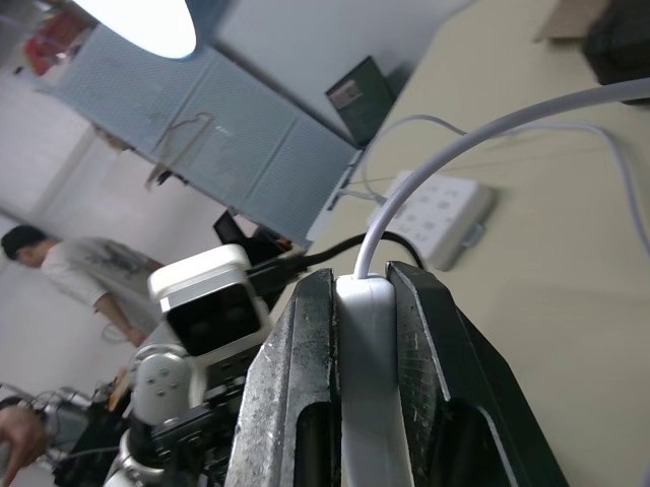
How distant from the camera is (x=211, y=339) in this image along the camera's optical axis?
0.201 m

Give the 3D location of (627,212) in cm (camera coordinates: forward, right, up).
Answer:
(24.7, 19.3, 2.0)

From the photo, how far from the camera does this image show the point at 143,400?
22.0 centimetres

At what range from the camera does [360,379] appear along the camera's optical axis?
85 mm

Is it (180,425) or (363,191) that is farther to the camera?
(363,191)

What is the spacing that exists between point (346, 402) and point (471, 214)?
0.324m

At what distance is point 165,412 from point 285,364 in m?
0.185

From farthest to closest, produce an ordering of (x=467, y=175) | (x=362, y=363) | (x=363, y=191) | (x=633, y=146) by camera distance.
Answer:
(x=363, y=191) > (x=467, y=175) > (x=633, y=146) > (x=362, y=363)

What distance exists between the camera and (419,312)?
0.073 meters

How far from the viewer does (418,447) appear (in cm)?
6.8

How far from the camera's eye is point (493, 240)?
1.117ft

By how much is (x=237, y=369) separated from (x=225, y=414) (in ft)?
0.076

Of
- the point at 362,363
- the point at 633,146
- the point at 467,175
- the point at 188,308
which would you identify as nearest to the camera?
the point at 362,363

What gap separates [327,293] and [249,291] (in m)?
0.122

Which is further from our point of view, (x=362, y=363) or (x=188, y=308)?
(x=188, y=308)

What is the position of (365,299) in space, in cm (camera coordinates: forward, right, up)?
(8.8, 1.0, -1.2)

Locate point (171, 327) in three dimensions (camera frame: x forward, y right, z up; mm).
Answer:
(190, -70, -40)

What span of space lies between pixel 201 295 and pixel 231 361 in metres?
0.049

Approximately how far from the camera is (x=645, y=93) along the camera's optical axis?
8.5 centimetres

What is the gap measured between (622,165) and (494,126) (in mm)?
243

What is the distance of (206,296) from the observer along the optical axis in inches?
7.35

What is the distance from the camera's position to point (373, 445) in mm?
87

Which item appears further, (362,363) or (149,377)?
(149,377)
